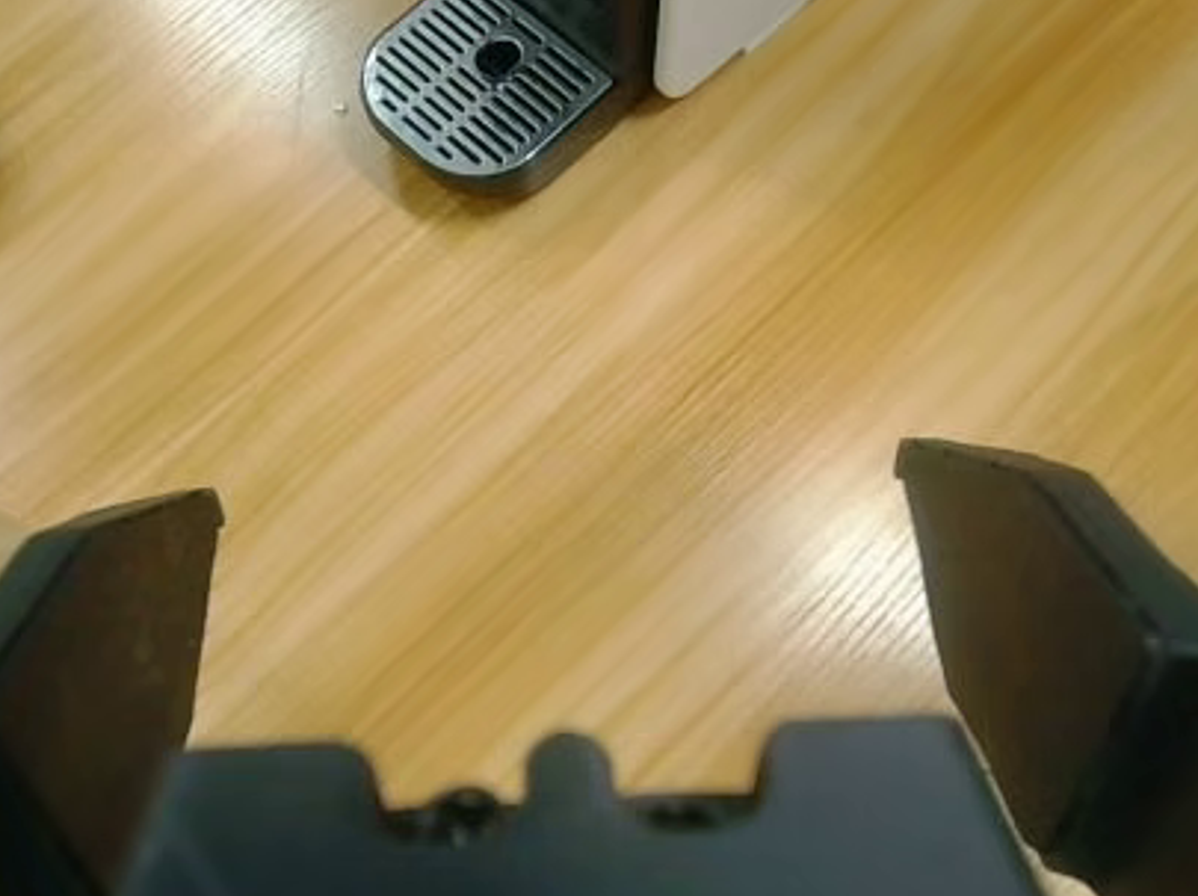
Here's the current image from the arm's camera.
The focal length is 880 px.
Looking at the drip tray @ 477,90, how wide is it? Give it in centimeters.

To fit around the drip tray @ 477,90, the fingers should spread 8.6 cm.

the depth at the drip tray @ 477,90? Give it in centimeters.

The drip tray @ 477,90 has a depth from the camera of 33.4 cm.

